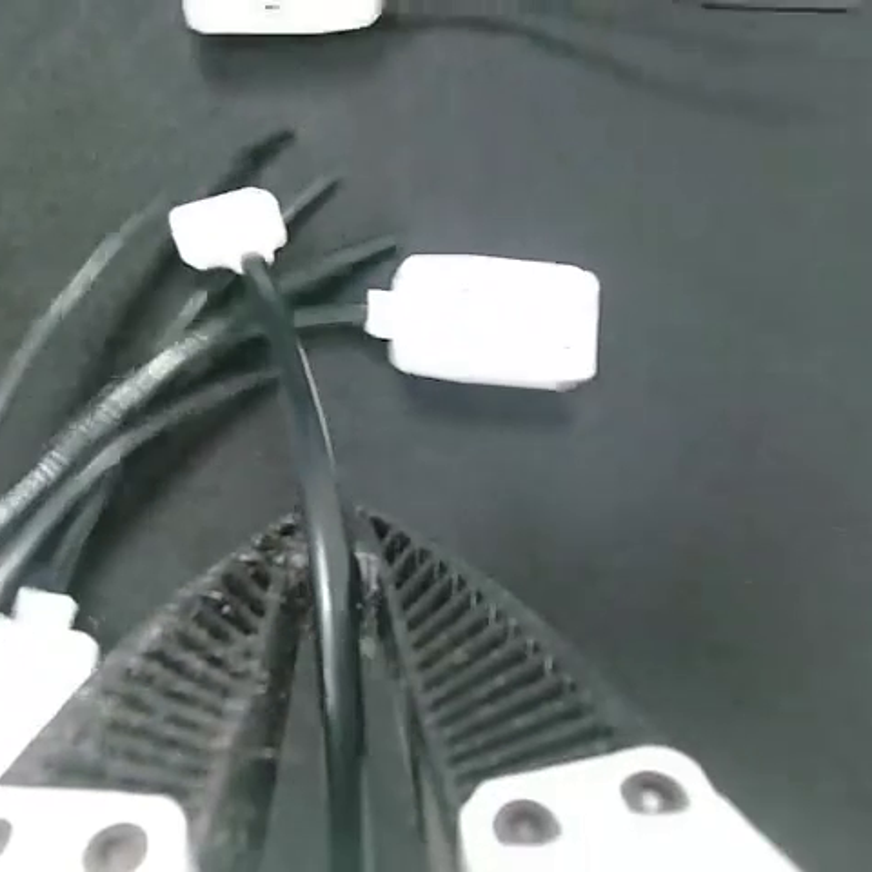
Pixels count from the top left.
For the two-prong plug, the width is 26 mm.
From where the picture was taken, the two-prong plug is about 189 mm away.
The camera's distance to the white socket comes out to 205 mm.
